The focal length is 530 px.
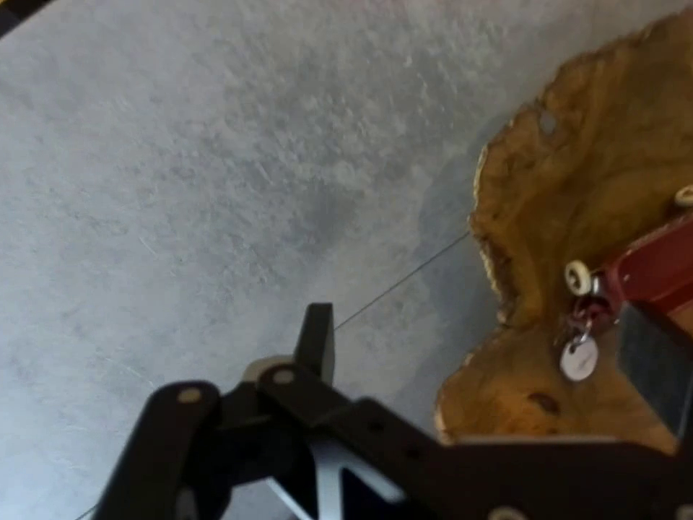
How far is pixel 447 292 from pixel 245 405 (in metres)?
0.231

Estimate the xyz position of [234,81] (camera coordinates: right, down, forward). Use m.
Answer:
(-0.059, -0.095, 0.285)

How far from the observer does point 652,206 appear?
0.318 meters

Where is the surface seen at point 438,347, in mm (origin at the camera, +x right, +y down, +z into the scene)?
(60, 57, 338)

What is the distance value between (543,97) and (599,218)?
0.101 meters

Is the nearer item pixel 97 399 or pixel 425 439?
pixel 425 439

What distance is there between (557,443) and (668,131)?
275 mm

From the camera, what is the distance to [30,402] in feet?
1.030

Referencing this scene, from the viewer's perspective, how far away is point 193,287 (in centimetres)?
30.9

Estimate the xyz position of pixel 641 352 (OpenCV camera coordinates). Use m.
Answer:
(0.082, 0.026, 0.142)

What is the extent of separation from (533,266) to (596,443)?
21.8cm

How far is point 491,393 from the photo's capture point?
0.311 metres

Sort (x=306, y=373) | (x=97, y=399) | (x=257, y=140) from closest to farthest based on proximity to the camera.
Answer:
(x=306, y=373), (x=257, y=140), (x=97, y=399)

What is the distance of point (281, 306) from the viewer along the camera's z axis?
0.318 metres

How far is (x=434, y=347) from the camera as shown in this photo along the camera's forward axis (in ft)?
1.110

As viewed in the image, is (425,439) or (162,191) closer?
(425,439)

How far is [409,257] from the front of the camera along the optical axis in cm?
32.1

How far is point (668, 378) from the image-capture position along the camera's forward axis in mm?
129

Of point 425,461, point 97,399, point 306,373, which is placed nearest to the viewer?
point 425,461

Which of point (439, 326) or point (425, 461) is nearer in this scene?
point (425, 461)

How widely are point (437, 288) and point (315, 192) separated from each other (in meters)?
0.096

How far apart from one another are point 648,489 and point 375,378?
26.2 centimetres

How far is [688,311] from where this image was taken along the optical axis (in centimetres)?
32.3
